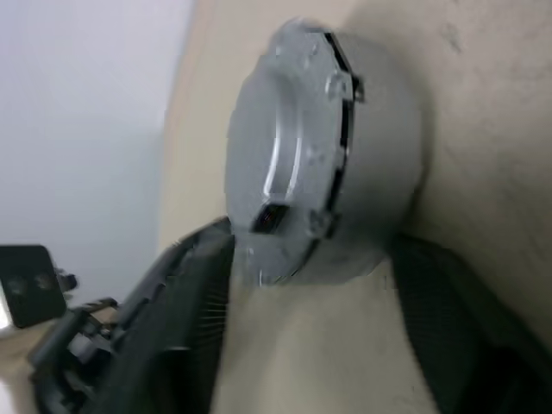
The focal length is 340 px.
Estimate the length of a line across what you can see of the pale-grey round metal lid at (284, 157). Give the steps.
True span ≈ 7.2 cm
Opposite edges: (270, 283), (300, 22)
Span in the image = √((300 − 270)² + (283 − 22)²) = 263 px
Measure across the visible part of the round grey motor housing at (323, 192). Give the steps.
True span ≈ 6.5 cm
Opposite edges: (323, 28), (323, 282)
Span in the image = 282 − 28 = 254 px
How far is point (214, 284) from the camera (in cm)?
7.2
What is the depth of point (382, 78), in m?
0.081
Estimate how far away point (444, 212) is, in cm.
8.4
